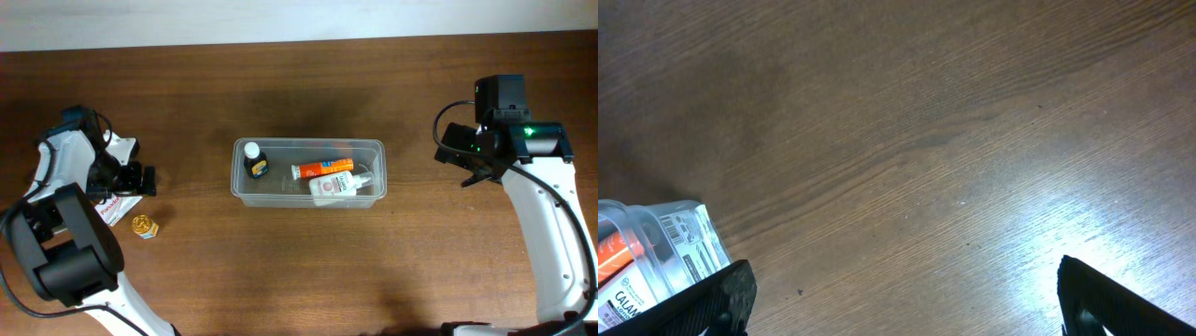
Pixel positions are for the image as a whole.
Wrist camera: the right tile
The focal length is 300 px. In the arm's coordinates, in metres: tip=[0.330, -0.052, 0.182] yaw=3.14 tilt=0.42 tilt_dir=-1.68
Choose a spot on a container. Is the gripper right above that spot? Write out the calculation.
Container: pixel (656, 250)
Where the gripper would land: (885, 202)
Offset right in the image ≈ -0.148 m
Offset up in the image ≈ -0.020 m
Image right, in the arm's axes = (cos(yaw), sin(yaw)) = (cos(3.14), sin(3.14)) = (-1.000, 0.002)
Image up, in the arm's axes = (-sin(yaw), cos(yaw)) = (-0.002, -1.000)
Move = offset right · image right + offset up · image up = -0.148 · (-1.000, 0.002) + (-0.020) · (-0.002, -1.000) = (0.148, 0.020) m
New position = tip + move = (0.330, -0.052) + (0.148, 0.020) = (0.478, -0.032) m
Length of the move = √(0.148² + 0.020²) = 0.149 m
Lined up (within 0.02 m)? 0.149 ≥ 0.02, so no
